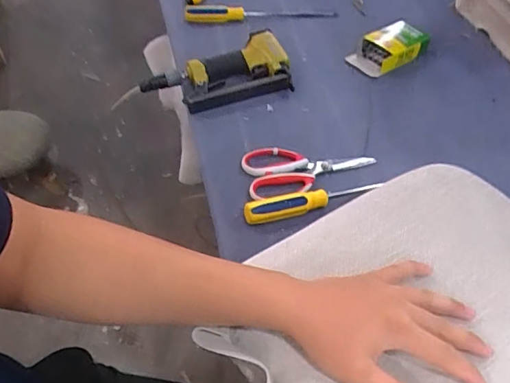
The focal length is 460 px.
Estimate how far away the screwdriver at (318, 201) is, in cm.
62.0
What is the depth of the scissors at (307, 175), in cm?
67.7
